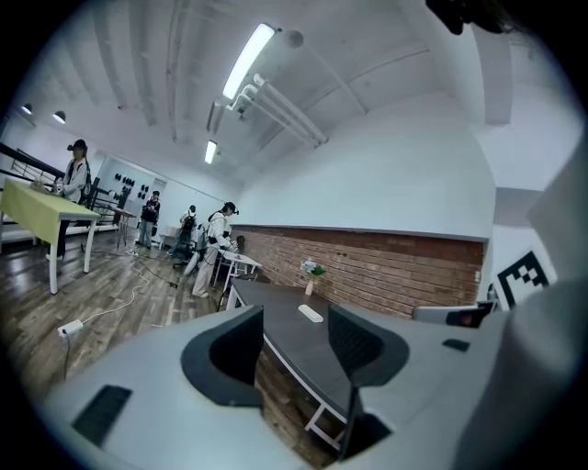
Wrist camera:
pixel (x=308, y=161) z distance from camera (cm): 196.6
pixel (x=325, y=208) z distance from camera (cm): 141.4
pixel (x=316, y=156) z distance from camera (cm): 183.4
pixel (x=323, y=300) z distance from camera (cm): 113.0
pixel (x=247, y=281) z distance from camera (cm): 107.0
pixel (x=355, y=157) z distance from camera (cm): 130.0
